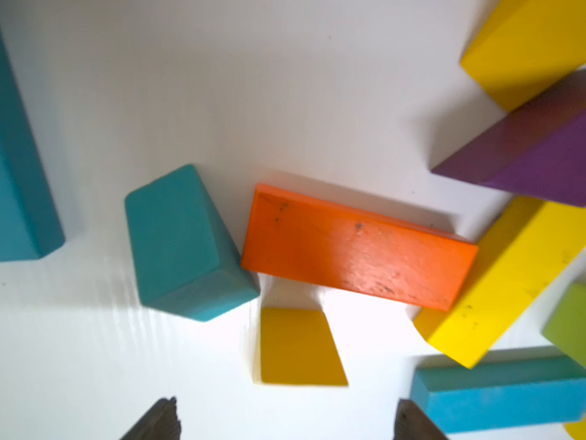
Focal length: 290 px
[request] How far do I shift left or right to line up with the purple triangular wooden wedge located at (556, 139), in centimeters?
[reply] From here, 8.0 centimeters to the right.
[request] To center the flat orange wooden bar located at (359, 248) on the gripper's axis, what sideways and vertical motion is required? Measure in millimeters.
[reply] To center the flat orange wooden bar located at (359, 248) on the tool axis, the gripper moves 27 millimeters to the right and 40 millimeters up.
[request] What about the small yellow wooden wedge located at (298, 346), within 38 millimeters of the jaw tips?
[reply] yes
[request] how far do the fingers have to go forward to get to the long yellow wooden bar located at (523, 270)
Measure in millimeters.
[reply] I'd say 39 millimeters.
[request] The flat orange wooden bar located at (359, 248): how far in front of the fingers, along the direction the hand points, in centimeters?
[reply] The flat orange wooden bar located at (359, 248) is 3.4 centimeters ahead.
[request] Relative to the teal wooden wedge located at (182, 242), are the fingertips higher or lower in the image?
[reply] The fingertips are lower in the image.
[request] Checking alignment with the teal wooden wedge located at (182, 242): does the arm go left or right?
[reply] Left!
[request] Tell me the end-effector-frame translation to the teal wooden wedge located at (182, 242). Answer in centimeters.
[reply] Measured from the fingertips in the gripper frame, the teal wooden wedge located at (182, 242) lies 3.4 centimeters to the left, 4.7 centimeters up and 2.4 centimeters forward.
